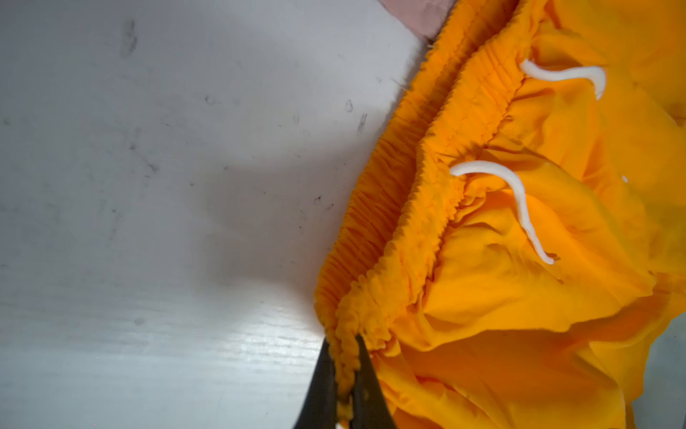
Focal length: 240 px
Quick one: the surface at (568,349) or the surface at (137,74), which is farther out from the camera? the surface at (568,349)
What is the true 3D distance from the surface at (276,257) to the surface at (568,349) in cm? Roughly is fine. 23 centimeters
The surface at (77,373) is how far from the surface at (212,16) in cm? Roughly is fine. 14 centimeters
Could you estimate how far the surface at (276,257) is from the camera in cm? Roughly is fine. 12 centimeters
Estimate the distance from the camera to the surface at (268,328). Answer in cm. Roughly is fine. 12 centimeters
Find the distance between the surface at (101,393) and the camera. Answer in cm. Roughly is fine. 9 centimeters
